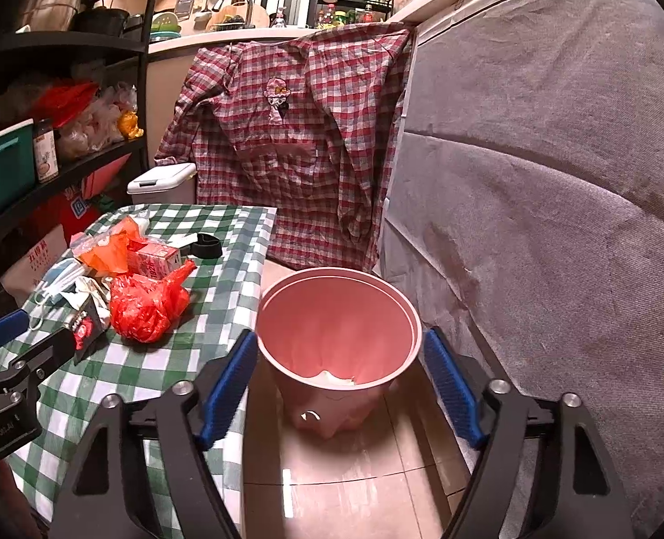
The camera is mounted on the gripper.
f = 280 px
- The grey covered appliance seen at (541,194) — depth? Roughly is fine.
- The depth is 18cm.
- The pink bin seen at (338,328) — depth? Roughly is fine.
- The depth is 55cm.
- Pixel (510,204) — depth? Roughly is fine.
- The depth is 23cm.
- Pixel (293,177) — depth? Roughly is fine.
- The depth is 78cm.
